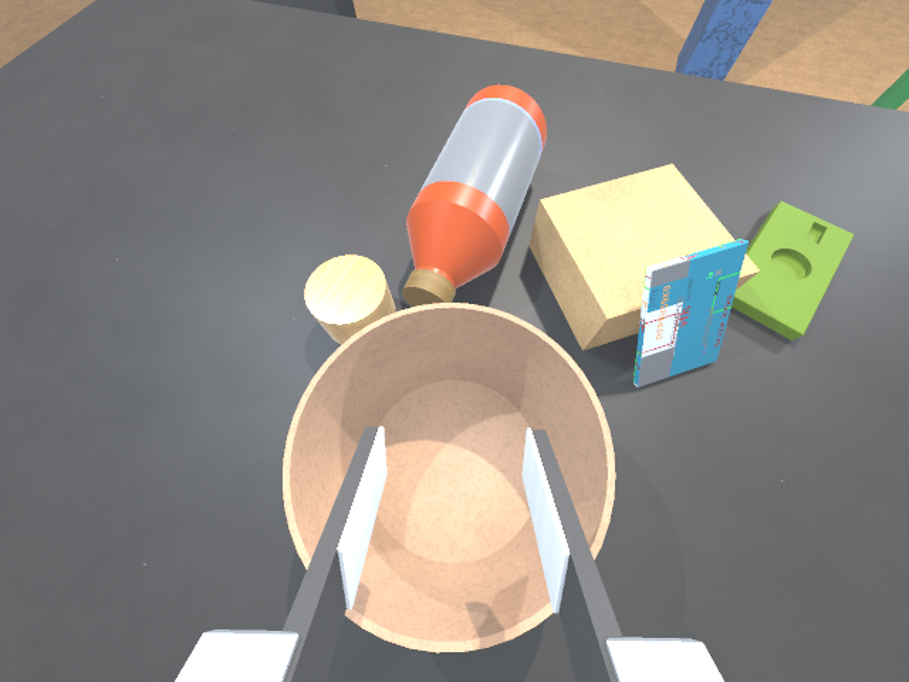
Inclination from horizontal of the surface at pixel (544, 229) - 90 deg
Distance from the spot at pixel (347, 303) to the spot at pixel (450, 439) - 10.2 cm
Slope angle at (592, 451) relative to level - 87 deg
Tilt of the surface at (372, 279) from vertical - 90 deg
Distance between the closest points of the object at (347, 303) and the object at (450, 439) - 3.3 cm
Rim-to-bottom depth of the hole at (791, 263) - 0.5 cm
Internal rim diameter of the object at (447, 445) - 12.2 cm
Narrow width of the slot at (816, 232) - 0.9 cm
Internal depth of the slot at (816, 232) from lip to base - 0.4 cm
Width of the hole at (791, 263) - 2.6 cm
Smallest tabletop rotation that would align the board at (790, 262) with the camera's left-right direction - 50 deg
